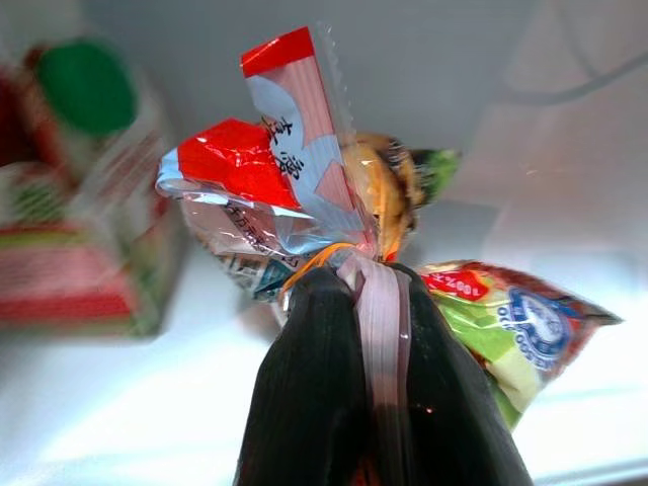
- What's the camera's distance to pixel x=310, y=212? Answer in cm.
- 10.4 cm
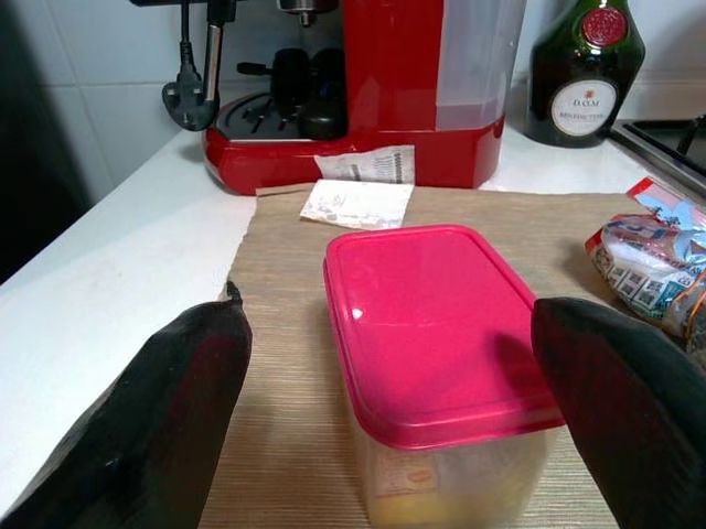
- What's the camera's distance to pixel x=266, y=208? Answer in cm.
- 33.3 cm
